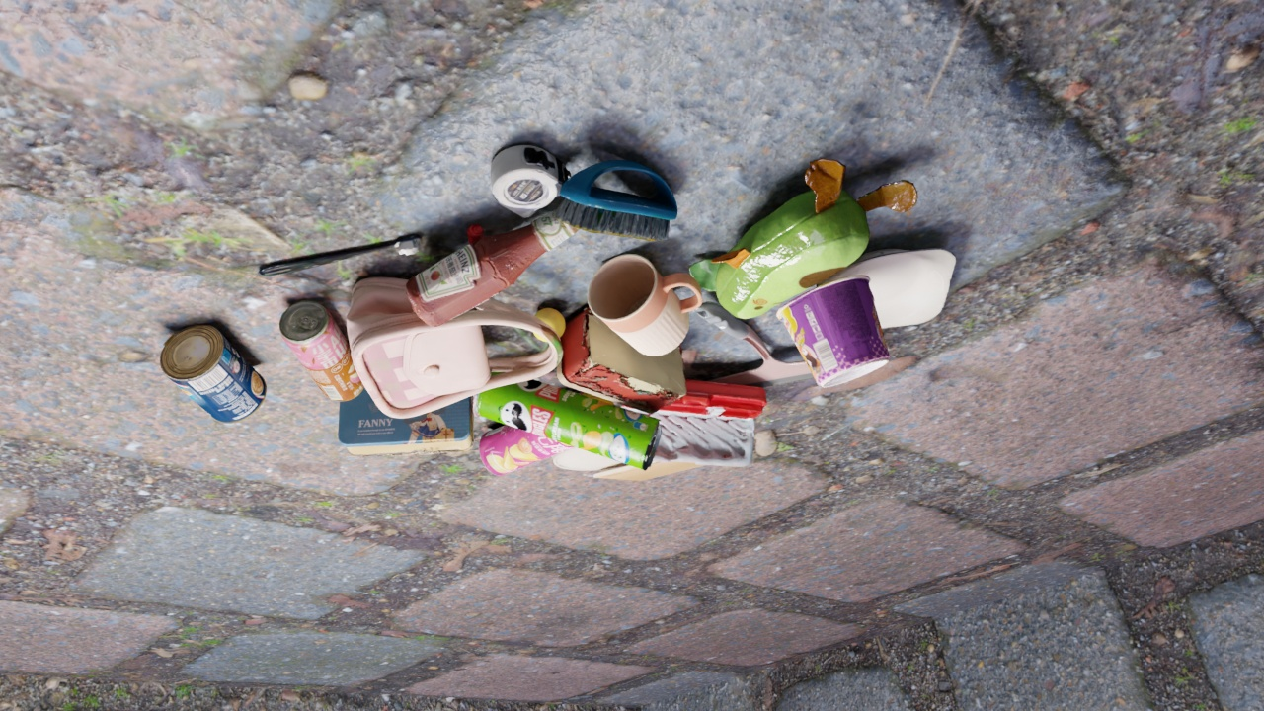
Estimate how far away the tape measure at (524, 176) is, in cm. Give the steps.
Edges: (490, 177), (567, 177)
Physical span ~ 7.4 cm
Span in pixels = 567 - 490 = 77 px
Focal length ~ 910 px
Distance = focal length * physical span / span in pixels = 910 * 7.4 / 77 = 87.5 cm
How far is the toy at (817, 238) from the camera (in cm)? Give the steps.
Edges: (739, 319), (901, 180)
Physical span ~ 22.4 cm
Span in pixels = sqrt((901 - 739)**2 + (319 - 180)**2) = 213 px
Distance = focal length * physical span / span in pixels = 910 * 22.4 / 213 = 95.7 cm
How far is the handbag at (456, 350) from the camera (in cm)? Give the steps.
Edges: (349, 347), (559, 348)
Physical span ~ 24.4 cm
Span in pixels = sqrt((559 - 349)**2 + (348 - 347)**2) = 210 px
Distance = focal length * physical span / span in pixels = 910 * 24.4 / 210 = 105.7 cm
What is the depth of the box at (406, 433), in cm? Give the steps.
Edges: (338, 423), (472, 423)
Physical span ~ 17.6 cm
Span in pixels = 472 - 338 = 134 px
Distance = focal length * physical span / span in pixels = 910 * 17.6 / 134 = 119.5 cm
